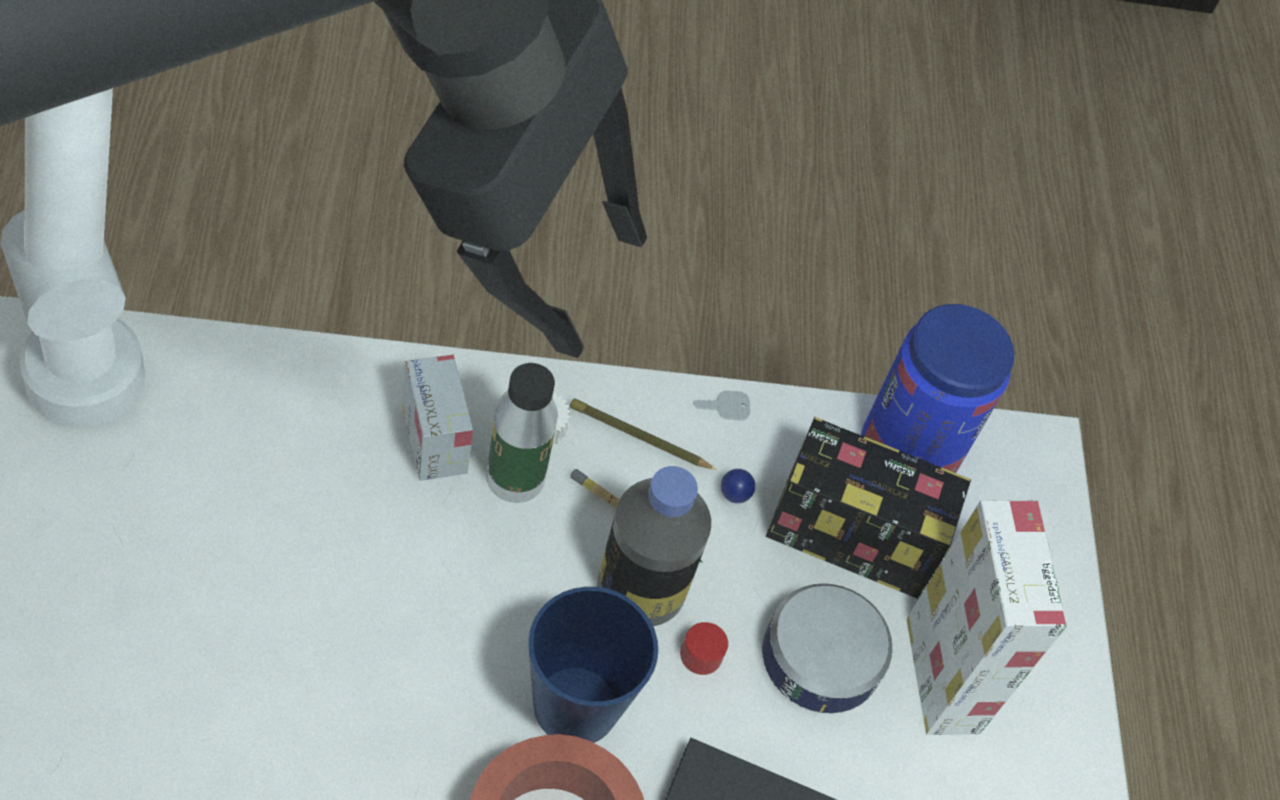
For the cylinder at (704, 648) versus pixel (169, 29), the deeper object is the cylinder at (704, 648).
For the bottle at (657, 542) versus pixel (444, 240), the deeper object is pixel (444, 240).
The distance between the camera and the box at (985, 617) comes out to 106.4 cm.
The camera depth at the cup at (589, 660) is 114.5 cm.
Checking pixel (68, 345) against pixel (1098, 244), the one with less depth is pixel (68, 345).
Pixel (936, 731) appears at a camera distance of 116.4 cm.
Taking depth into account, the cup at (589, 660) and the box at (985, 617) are 26.4 cm apart.
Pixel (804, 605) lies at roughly 117.0 cm from the camera.
